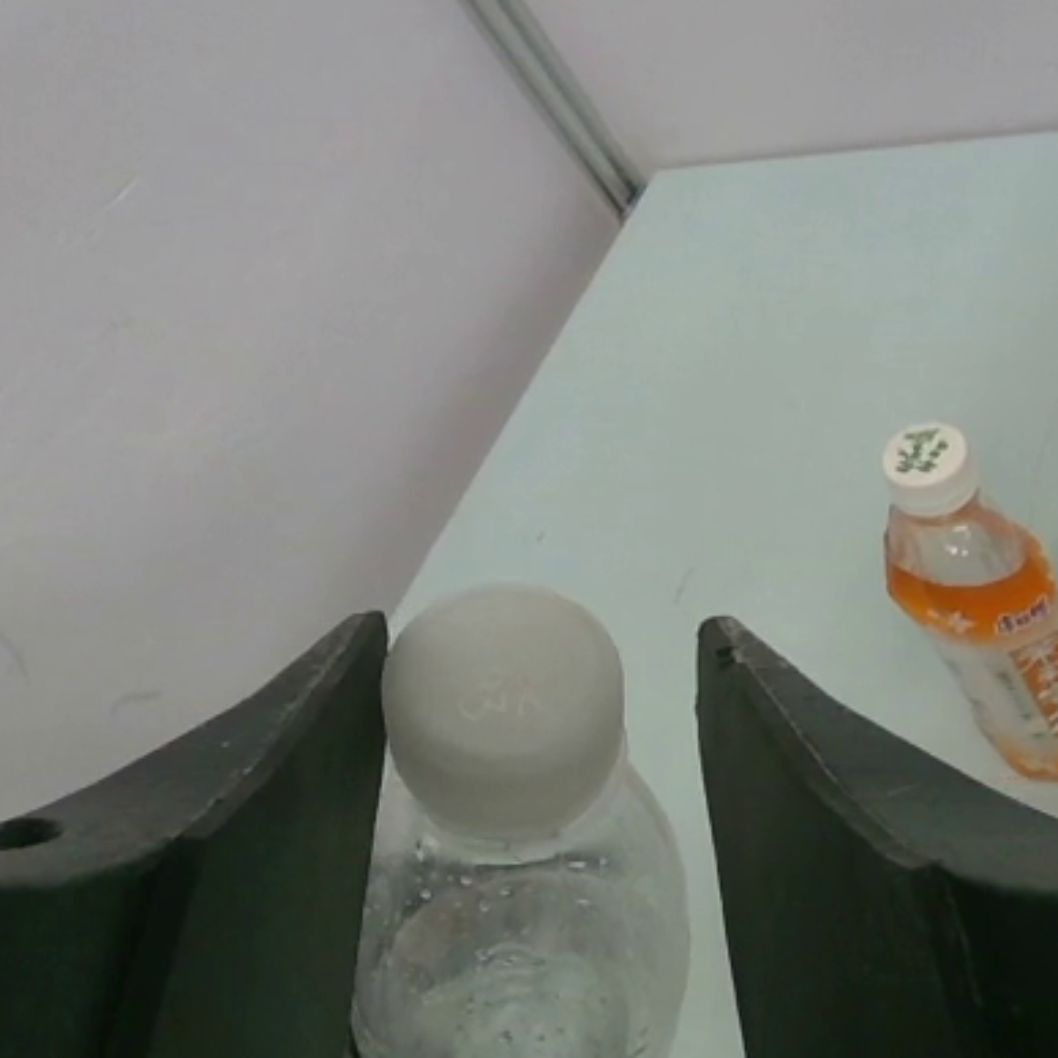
Could you tell me the width of the white cap at <503, 677>?

Around 3.1 cm, I'd say.

Which object has the greater depth, the white cap at <503, 677> or the bottle at <969, 571>?

The bottle, I'd say.

What is the Euclidean distance between the bottle at <969, 571> and the white cap at <503, 677>?

approx 28.2 cm

